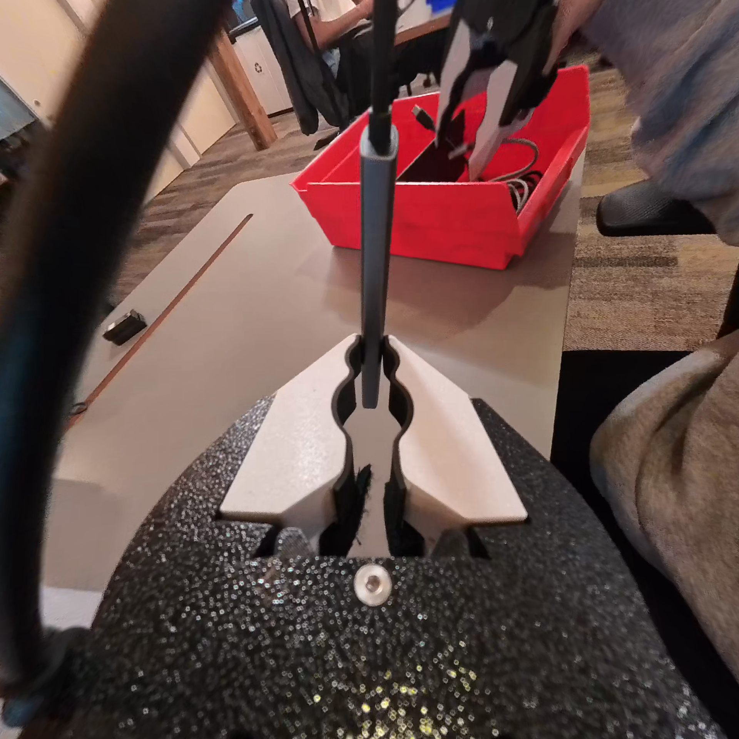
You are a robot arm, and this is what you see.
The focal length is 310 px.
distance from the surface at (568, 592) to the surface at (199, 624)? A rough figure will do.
6cm
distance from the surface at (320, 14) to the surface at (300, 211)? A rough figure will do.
177cm
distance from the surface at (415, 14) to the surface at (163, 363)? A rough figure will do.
185cm
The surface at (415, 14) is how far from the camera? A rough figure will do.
135cm
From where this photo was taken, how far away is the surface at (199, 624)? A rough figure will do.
5cm
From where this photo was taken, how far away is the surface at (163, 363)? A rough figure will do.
45cm
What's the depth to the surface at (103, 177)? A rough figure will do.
3cm
